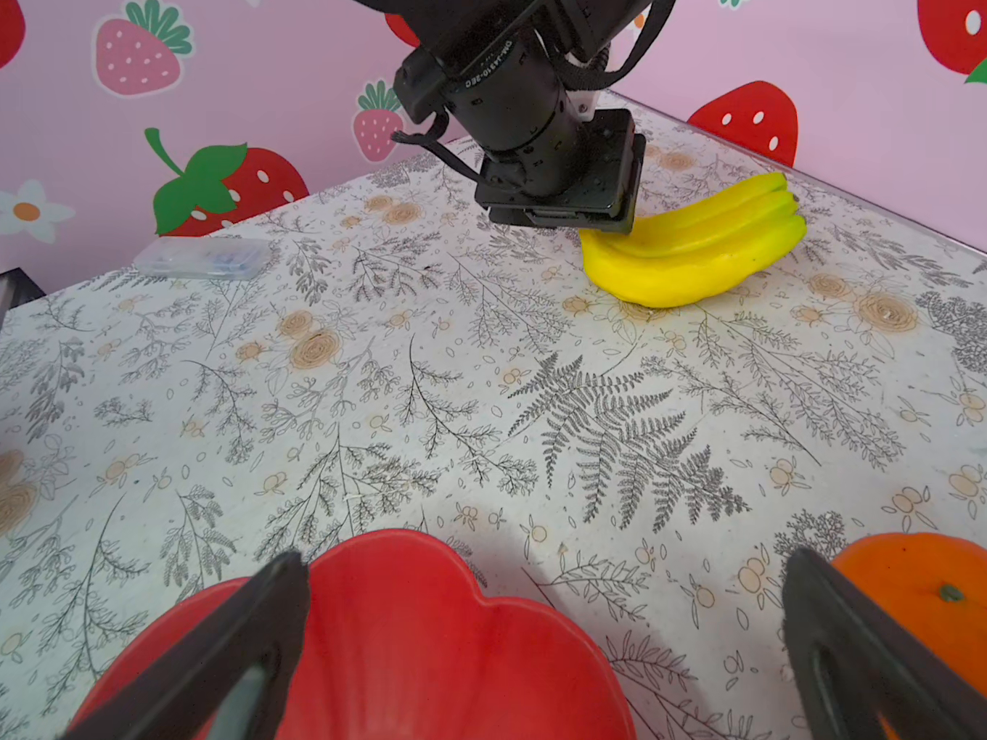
- Turn the photo upside down with a half-turn. Is the orange located at (951, 610) then to the right or left of the black cylindrical motor housing located at (508, 86)?
= left
- Would light from a torch held at the black cylindrical motor housing located at (508, 86) have to travel left or right across the picture to reach the orange located at (951, 610)?
= right
